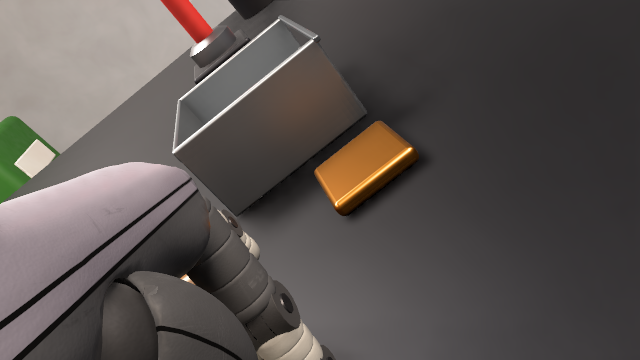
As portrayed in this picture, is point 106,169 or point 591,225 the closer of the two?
point 106,169

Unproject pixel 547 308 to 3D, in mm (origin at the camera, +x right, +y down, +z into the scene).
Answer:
(95, 54, 200)

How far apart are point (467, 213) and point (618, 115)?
0.093m

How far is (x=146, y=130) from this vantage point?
3.335 feet

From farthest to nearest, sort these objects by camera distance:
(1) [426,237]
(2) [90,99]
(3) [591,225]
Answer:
(2) [90,99] → (1) [426,237] → (3) [591,225]

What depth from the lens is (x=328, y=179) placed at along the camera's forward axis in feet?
1.186

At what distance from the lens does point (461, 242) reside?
0.839ft

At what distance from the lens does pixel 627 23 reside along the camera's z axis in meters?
0.304

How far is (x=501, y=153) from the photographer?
28.7 cm

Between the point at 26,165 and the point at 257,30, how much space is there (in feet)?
6.804

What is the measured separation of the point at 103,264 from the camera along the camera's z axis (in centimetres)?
7.3

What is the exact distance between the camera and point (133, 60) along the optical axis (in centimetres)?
349.4

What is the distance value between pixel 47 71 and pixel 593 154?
12.594 feet

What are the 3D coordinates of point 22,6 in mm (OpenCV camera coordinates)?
(-1986, -1158, 3199)

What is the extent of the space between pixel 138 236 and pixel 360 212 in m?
0.253

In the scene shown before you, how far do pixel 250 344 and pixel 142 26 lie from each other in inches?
146.76

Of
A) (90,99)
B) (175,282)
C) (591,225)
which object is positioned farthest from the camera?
(90,99)

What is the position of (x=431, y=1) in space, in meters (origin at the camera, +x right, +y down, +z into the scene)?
(0.127, -0.203, 0.544)

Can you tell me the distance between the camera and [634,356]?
0.169 meters

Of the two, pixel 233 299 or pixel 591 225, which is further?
pixel 591 225

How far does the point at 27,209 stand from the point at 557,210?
22.7 centimetres

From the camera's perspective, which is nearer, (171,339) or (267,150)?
(171,339)

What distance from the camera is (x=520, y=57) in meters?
0.350
